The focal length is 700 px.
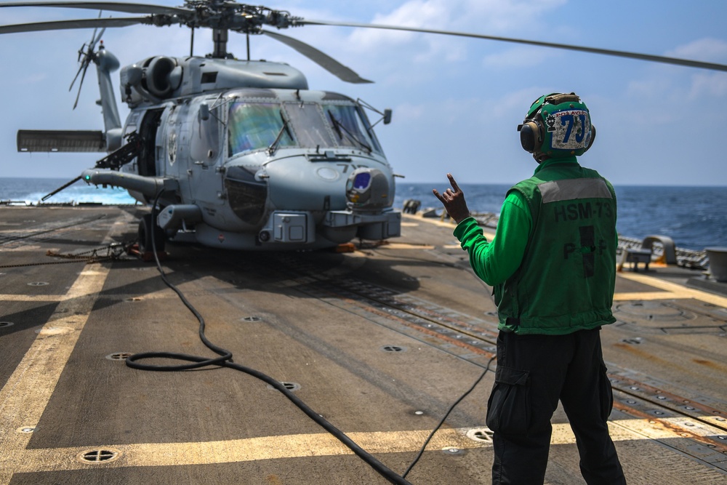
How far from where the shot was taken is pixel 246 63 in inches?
478

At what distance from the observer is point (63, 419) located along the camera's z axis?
186 inches

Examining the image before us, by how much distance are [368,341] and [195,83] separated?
6919mm

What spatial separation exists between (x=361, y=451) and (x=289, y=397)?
1084mm

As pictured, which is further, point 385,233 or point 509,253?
point 385,233

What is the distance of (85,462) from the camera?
13.5 feet

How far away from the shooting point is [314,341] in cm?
706

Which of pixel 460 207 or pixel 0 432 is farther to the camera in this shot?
pixel 0 432

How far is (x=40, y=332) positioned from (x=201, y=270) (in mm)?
4295

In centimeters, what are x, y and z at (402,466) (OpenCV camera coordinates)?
(24, 136, 425)

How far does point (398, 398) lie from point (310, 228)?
15.5 feet

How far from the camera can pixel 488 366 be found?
6.24 m

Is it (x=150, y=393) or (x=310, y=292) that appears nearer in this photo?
(x=150, y=393)

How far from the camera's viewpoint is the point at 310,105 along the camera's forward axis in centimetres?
1115

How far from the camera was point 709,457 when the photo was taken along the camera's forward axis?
4562 millimetres

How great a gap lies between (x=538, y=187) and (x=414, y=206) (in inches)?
943

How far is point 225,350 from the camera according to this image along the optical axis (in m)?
6.38

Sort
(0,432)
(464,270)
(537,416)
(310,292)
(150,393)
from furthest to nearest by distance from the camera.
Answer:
(464,270) > (310,292) > (150,393) > (0,432) > (537,416)

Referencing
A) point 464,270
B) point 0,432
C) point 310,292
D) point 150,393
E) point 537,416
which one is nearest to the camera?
point 537,416

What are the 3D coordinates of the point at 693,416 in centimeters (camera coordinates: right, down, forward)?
(251, 132, 531)

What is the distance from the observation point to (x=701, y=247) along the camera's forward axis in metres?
41.3

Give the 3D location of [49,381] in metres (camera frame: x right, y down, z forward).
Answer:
(-2.47, 1.09, 5.48)

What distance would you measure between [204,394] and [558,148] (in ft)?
11.1
